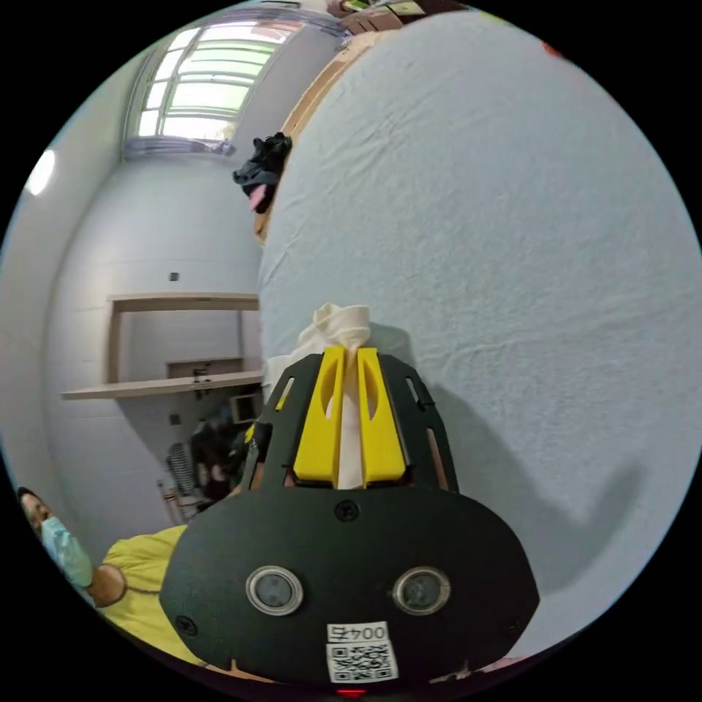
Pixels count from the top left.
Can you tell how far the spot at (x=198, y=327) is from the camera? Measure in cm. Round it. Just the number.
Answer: 244
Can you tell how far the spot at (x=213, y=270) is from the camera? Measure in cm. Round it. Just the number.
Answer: 227
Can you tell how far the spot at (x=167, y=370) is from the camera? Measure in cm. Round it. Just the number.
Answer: 207
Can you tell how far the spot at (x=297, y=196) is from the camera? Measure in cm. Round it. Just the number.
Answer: 55
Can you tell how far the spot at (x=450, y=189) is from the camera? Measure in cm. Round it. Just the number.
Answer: 21
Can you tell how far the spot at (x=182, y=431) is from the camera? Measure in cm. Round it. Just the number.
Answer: 179
